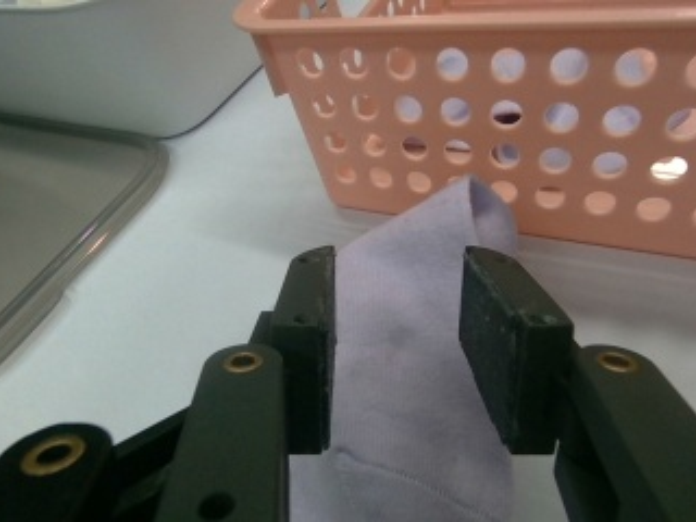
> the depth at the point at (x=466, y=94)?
It's about 0.130 metres away.
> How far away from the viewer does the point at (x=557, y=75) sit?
I'd say 0.119 metres.
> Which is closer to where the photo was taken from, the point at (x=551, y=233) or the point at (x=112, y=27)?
The point at (x=551, y=233) is closer.
